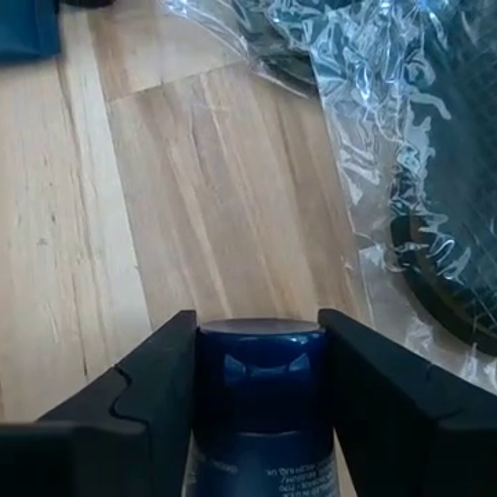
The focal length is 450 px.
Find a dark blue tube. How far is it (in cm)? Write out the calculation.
Location: (262, 427)
Opposite edges: (195, 407), (323, 407)
Size in pixels = 323 - 195 = 128 px
Actual size: about 2.5 cm
Depth = focal length * actual size / size in pixels = 450 * 2.5 / 128 = 8.8 cm
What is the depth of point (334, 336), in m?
0.090
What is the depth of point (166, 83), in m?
0.129
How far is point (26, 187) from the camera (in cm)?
12.8
